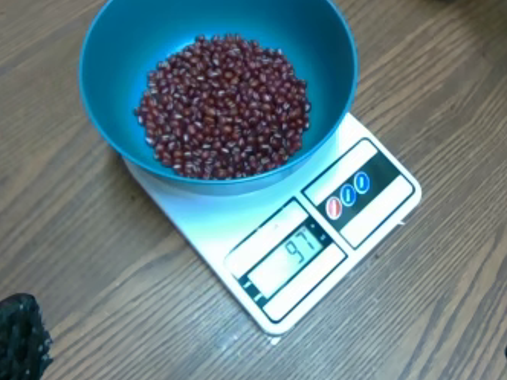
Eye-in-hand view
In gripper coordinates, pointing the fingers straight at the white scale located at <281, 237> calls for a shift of 0.5 cm to the left and 13.1 cm down.
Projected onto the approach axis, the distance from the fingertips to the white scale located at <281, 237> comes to 20.6 cm.
